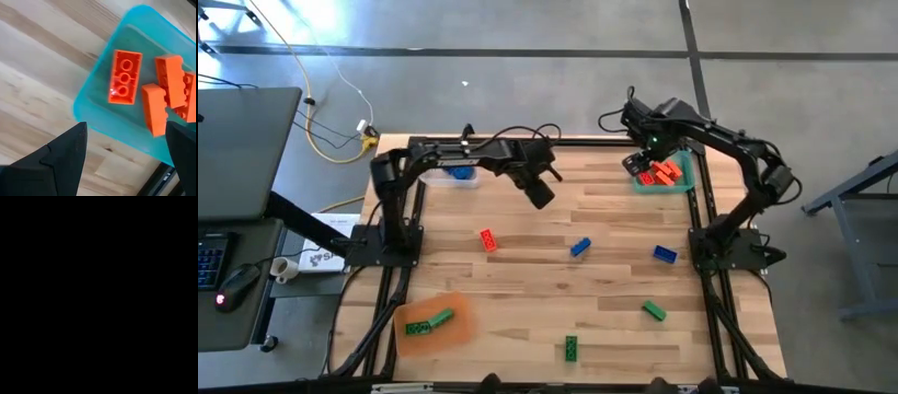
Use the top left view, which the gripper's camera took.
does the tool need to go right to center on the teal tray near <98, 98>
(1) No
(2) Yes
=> (1) No
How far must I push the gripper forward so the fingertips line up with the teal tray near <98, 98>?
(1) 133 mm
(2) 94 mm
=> (1) 133 mm
